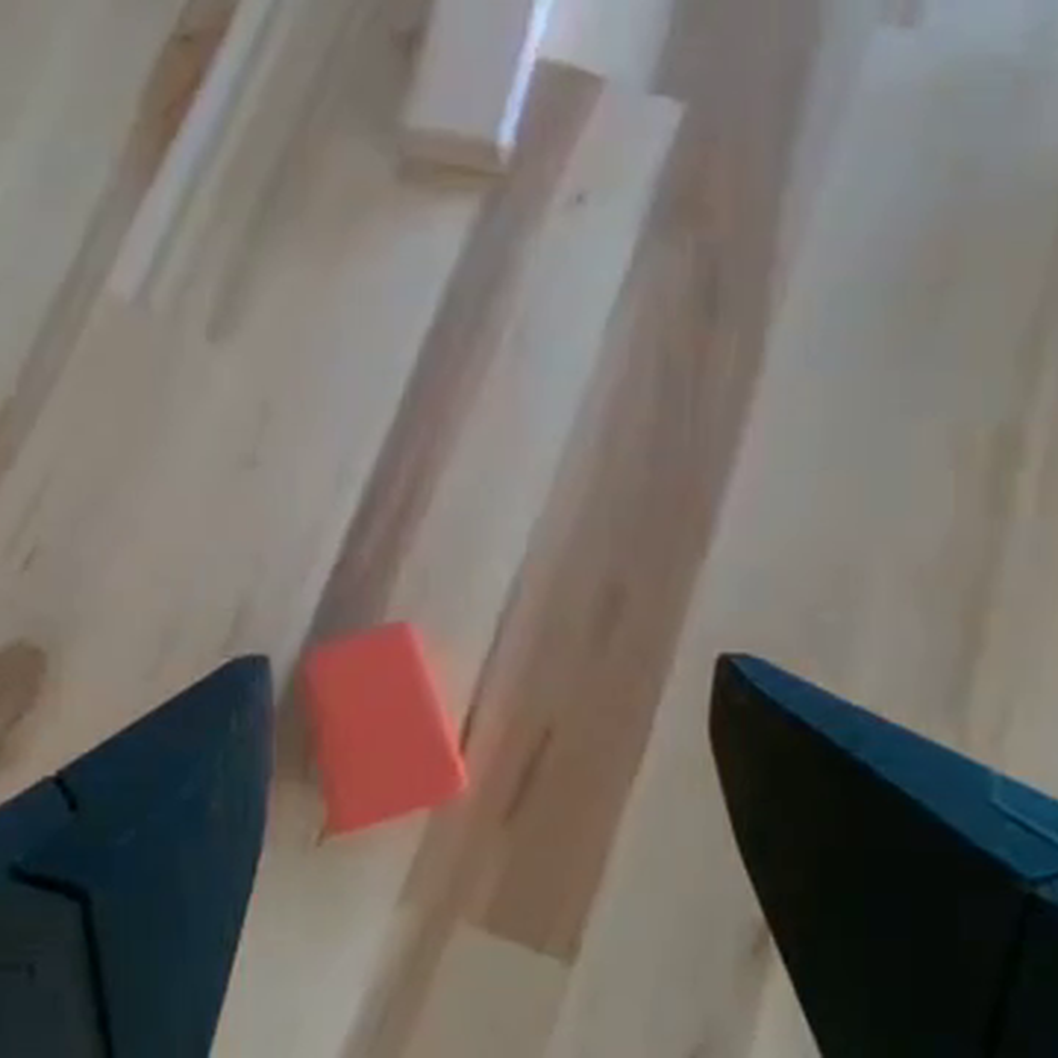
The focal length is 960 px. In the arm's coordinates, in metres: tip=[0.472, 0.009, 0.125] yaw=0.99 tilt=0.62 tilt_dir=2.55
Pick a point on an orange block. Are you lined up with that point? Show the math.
Orange block: at (389, 762)
Going straight down, the gripper lands at: (457, 738)
Error right in the image ≈ -0.015 m
Error up in the image ≈ -0.005 m
Image right, in the arm's axes = (cos(yaw), sin(yaw)) = (cos(0.99), sin(0.99)) = (0.549, 0.836)
Image up, in the arm's axes = (-sin(yaw), cos(yaw)) = (-0.836, 0.549)
Move = error right · image right + error up · image up = -0.015 · (0.549, 0.836) + (-0.005) · (-0.836, 0.549) = (-0.004, -0.015) m
Goal = tip + move = (0.472, 0.009) + (-0.004, -0.015) = (0.468, -0.006) m
Length of the move = √((-0.004)² + (-0.015)²) = 0.016 m
Lined up (within 0.02 m)? 0.016 < 0.02, so yes
